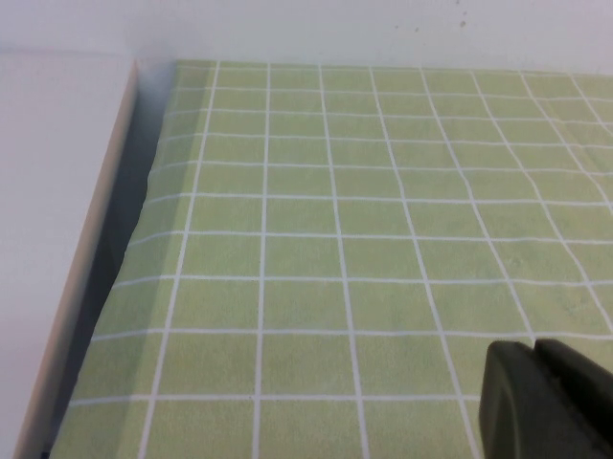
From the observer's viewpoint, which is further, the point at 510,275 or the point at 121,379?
the point at 510,275

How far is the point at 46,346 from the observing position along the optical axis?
299 millimetres

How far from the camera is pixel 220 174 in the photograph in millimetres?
418

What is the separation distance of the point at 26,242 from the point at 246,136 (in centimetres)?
18.2

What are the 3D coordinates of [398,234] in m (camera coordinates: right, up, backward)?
(0.062, 0.002, -0.376)

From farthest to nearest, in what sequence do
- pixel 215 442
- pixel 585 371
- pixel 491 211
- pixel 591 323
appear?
pixel 491 211 > pixel 591 323 > pixel 215 442 > pixel 585 371

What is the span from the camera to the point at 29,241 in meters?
0.358

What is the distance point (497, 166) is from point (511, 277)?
12.2 centimetres

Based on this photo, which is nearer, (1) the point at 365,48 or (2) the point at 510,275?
(2) the point at 510,275

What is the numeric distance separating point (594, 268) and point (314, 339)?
184mm

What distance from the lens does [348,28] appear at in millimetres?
543

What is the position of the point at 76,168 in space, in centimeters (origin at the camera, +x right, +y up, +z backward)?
(-16.3, 4.9, -41.8)

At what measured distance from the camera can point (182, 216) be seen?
0.379m

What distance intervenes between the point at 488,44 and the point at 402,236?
0.933ft

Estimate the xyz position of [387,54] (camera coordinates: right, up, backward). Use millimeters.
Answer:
(81, 177, -562)

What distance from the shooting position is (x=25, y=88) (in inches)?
19.74

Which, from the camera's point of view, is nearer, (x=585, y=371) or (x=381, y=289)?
(x=585, y=371)

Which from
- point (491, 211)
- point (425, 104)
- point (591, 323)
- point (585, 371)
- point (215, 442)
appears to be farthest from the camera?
point (425, 104)

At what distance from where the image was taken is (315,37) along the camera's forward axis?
1.800ft

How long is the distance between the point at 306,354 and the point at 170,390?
0.230 feet

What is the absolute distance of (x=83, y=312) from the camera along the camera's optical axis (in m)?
0.350

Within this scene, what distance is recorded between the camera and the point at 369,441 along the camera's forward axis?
0.264 metres

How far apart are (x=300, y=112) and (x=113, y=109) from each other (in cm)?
15.5
